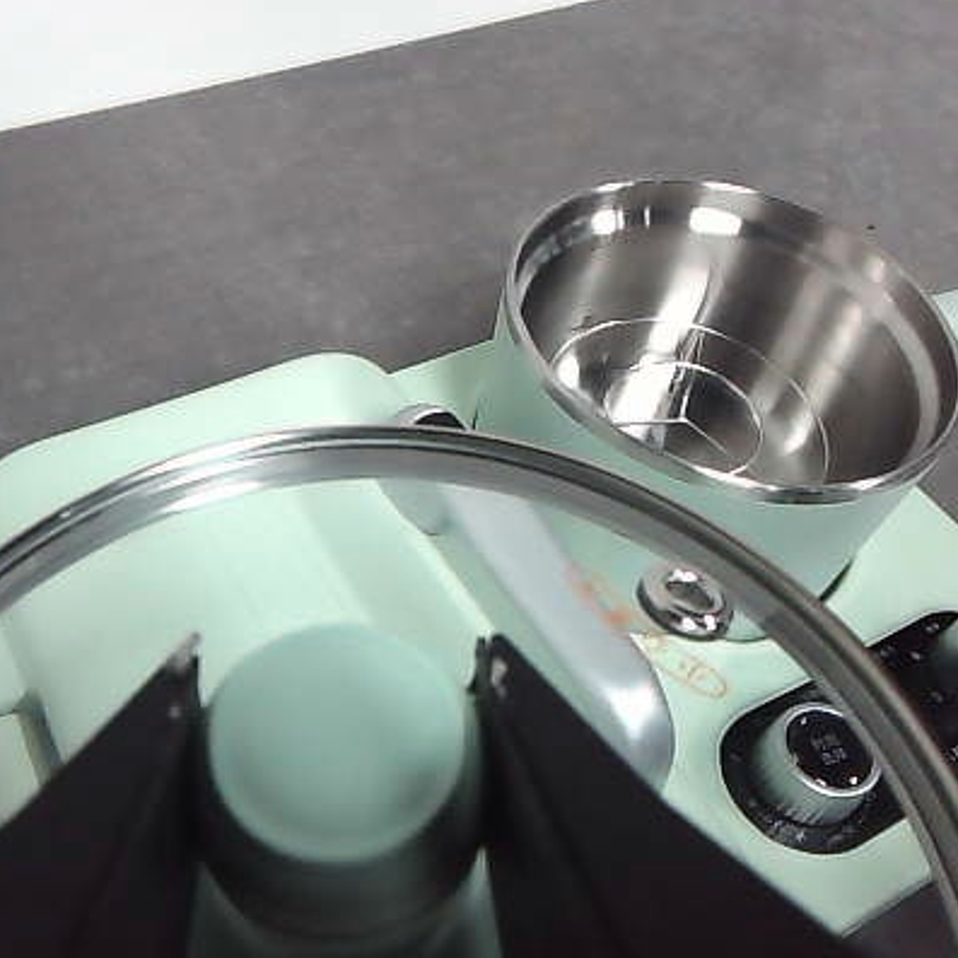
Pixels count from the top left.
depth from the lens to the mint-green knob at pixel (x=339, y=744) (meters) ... 0.107
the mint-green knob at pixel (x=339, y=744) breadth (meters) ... 0.026
